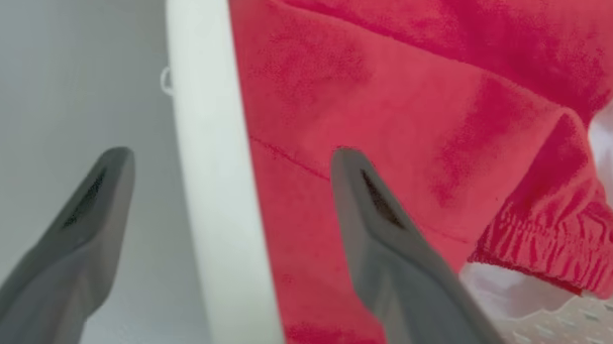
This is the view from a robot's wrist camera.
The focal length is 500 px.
Find the depth of pixel (464, 30). Report lengths in centimeters.
16.3
Depth estimate for pixel (562, 189), please. Report lengths in centimeters.
16.0
What distance is pixel (597, 265) from the camera at? Report lengths in centimeters.
18.4
